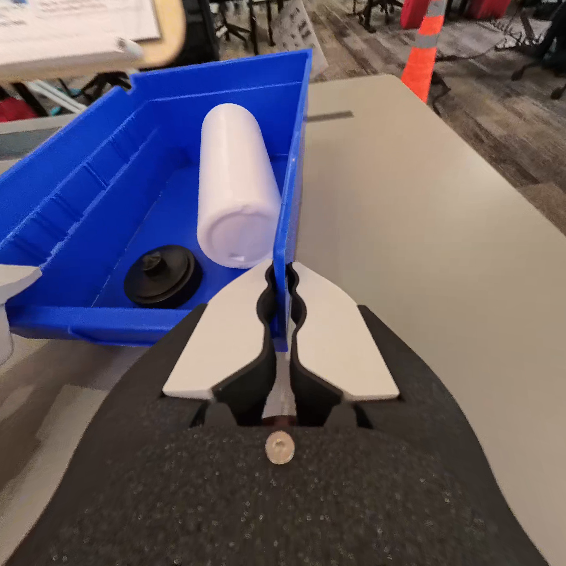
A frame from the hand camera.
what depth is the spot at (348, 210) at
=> Somewhere near 29.2 cm.
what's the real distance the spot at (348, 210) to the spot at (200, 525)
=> Best guess: 30.0 cm.
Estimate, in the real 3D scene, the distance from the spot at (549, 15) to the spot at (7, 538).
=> Just about 522.6 cm.
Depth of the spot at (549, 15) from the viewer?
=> The camera is 271.8 cm from the spot at (549, 15).
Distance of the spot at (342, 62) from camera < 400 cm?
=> yes
